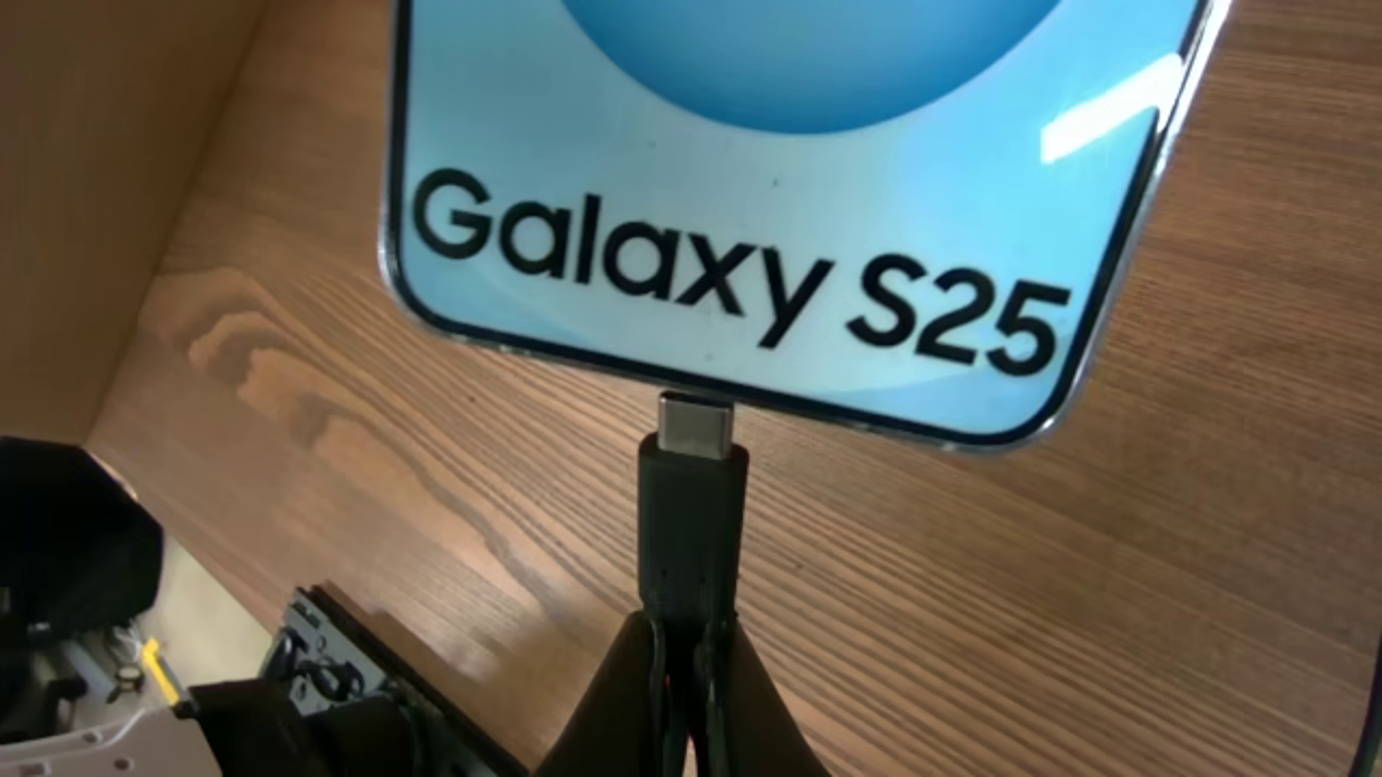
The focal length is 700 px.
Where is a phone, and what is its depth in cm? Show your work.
Pixel: (774, 203)
Edges: (383, 224), (1139, 224)
Span in pixels = 1139 - 383 = 756 px
Real span: about 7.4 cm
Distance from the camera = focal length * real span / span in pixels = 700 * 7.4 / 756 = 6.9 cm
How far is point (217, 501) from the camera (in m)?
0.606
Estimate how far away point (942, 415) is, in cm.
6.9
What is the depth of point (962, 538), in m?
0.344
